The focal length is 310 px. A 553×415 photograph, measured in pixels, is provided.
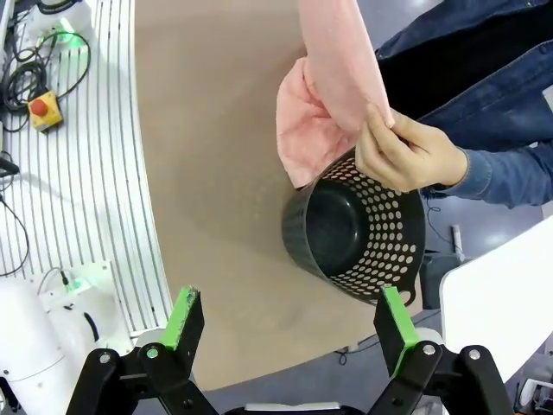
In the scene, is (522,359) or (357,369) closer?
(522,359)

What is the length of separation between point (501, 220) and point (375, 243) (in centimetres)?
231.4

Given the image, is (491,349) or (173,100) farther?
(491,349)

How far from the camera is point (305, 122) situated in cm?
66.7

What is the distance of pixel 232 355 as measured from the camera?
598 mm

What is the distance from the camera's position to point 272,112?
0.666 metres

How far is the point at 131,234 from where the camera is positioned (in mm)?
688

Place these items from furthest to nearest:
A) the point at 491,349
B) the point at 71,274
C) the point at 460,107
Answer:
1. the point at 491,349
2. the point at 71,274
3. the point at 460,107

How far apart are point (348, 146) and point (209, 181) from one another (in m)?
0.332

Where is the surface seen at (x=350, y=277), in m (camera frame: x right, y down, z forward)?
(0.148, 0.131, 0.612)

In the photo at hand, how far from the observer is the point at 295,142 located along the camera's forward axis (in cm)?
67.3

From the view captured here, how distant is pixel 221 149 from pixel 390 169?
390 millimetres

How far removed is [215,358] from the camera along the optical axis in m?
0.587

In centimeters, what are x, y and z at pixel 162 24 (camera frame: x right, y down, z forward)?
(-26.8, -44.0, 60.1)

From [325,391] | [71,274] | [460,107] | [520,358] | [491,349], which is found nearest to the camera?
[460,107]

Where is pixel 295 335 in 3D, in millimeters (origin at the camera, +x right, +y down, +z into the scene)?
(38, 267, 643)

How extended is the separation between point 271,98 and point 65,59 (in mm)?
603

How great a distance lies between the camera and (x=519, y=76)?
40.2 cm

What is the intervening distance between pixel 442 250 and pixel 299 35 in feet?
5.859

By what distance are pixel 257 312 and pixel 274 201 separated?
0.771 ft

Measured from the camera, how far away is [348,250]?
687 mm

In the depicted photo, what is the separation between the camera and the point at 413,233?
0.554m

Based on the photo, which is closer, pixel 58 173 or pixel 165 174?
pixel 165 174
